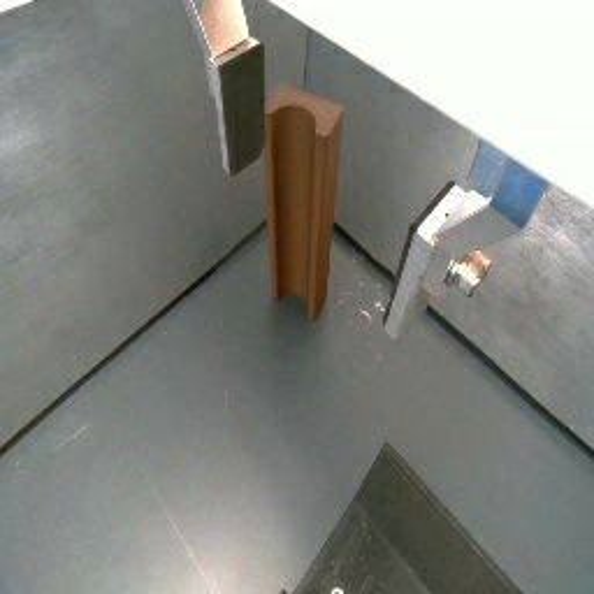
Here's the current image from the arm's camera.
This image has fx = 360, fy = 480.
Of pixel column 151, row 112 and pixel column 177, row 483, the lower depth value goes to pixel column 177, row 483.
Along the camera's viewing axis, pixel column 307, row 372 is 31.7 cm out.
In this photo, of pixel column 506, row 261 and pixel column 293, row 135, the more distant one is pixel column 506, row 261.
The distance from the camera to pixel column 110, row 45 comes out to 30.8 cm.
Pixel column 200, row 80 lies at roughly 34.8 cm from the camera.
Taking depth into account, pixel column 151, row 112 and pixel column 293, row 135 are 15.4 cm apart.
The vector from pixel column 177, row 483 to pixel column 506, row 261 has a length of 30.0 cm.
